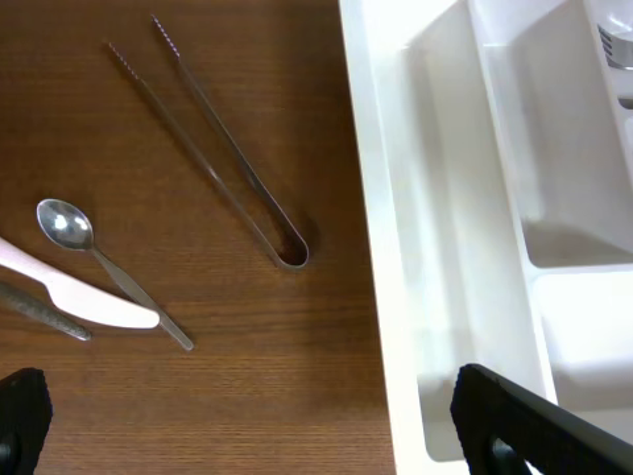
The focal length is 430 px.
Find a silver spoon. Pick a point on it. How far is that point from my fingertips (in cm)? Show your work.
Where the fingertips would meet: at (250, 390), depth ~ 9.5 cm
Silver spoon: at (63, 222), depth ~ 28.2 cm
Forward = object depth - fingertip depth = 28.2 - 9.5 = 18.7 cm
Right of the fingertips ~ -12.5 cm
Down from the fingertips ~ -4.5 cm
Straight-line distance = sqrt(forward**2 + right**2 + down**2) = sqrt(18.7**2 + (-12.5)**2 + (-4.5)**2) = 22.9 cm
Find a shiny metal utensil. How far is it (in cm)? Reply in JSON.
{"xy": [293, 259], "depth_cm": 30.0}
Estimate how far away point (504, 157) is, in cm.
27.1
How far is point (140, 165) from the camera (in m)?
0.312
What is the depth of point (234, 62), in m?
0.334
